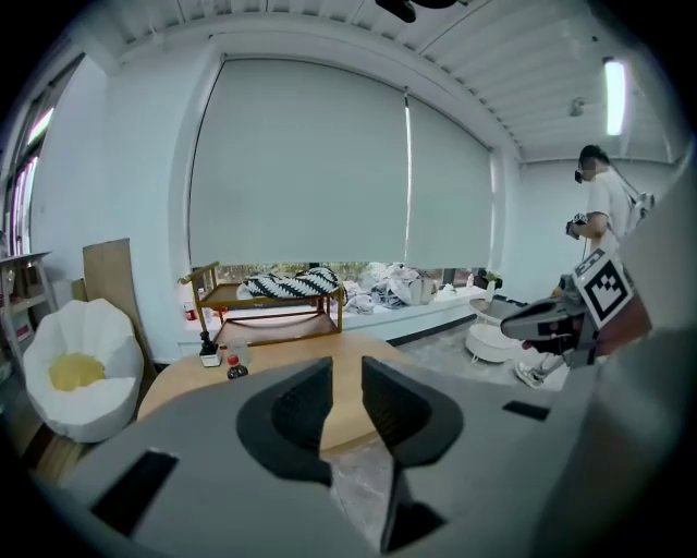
Prompt: Camera distance of the point at (294, 222)? Round it.
Response: About 108 cm.

Prompt: Any table in view?
Response: Yes.

Prompt: For the log: distance between the point at (339, 244) and the point at (331, 172)? Round it.
Response: About 53 cm.

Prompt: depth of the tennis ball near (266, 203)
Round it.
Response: I don't see the tennis ball anywhere in the frame.

